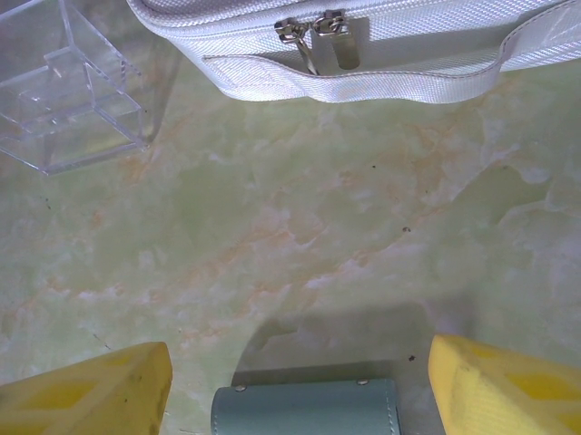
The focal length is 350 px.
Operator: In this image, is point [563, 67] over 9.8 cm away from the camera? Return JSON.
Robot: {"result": true}
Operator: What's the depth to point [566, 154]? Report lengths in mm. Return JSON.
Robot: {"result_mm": 184}
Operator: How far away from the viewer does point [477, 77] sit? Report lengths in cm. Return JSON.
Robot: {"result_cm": 15.1}
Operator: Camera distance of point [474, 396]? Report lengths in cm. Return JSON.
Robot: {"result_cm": 7.2}
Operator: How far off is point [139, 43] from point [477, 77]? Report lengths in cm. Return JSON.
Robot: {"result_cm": 24.6}
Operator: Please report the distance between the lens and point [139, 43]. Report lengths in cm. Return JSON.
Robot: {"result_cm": 27.3}
